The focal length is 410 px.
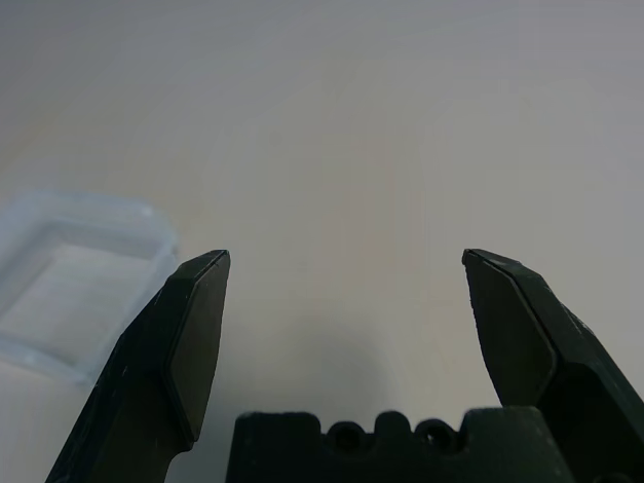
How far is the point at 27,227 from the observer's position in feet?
0.983

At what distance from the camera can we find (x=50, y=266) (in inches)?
10.58

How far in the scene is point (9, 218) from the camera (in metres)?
0.309

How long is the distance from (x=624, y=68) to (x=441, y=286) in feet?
1.036

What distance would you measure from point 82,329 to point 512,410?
24.1 cm

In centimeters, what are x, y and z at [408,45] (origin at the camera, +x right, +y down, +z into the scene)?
(9.6, -21.8, 45.0)

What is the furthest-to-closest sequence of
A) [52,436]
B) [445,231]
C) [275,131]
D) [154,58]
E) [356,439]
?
[154,58]
[275,131]
[445,231]
[52,436]
[356,439]

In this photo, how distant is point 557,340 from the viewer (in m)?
0.081

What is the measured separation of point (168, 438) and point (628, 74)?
461 mm

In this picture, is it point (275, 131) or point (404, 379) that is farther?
point (275, 131)

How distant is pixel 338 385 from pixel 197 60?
1.428ft

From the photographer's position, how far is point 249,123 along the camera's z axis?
371mm

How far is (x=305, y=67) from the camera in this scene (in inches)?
17.28

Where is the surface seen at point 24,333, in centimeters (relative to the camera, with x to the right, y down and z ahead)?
(-17.5, 5.4, 23.3)

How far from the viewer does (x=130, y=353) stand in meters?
0.078

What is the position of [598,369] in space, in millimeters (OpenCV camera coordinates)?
(51, 24, 75)

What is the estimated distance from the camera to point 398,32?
1.574 feet

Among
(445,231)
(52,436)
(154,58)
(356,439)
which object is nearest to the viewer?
(356,439)

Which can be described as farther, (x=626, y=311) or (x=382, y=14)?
(x=382, y=14)

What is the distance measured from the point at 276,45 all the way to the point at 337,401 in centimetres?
43.5

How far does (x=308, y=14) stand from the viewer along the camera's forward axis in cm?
55.0

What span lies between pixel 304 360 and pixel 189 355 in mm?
128
